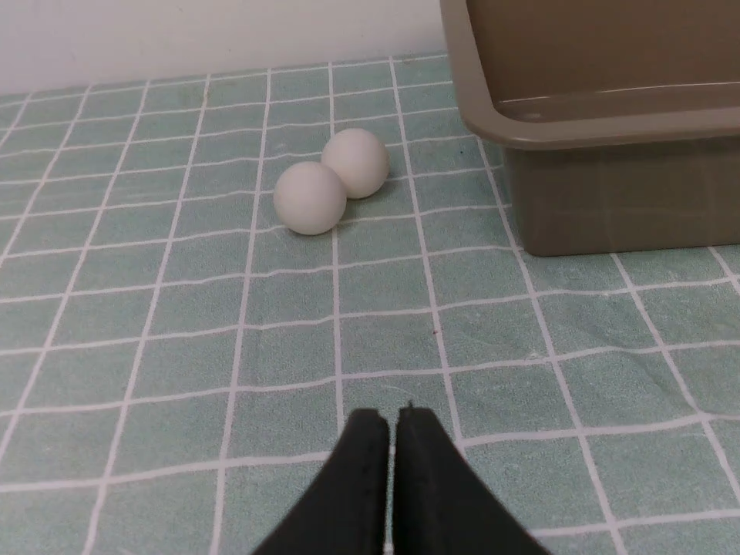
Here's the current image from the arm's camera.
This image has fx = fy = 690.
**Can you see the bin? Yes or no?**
Yes.

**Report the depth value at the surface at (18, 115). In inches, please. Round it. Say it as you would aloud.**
Twenty-one inches.

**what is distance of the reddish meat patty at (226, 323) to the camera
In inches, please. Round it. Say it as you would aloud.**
Not in view.

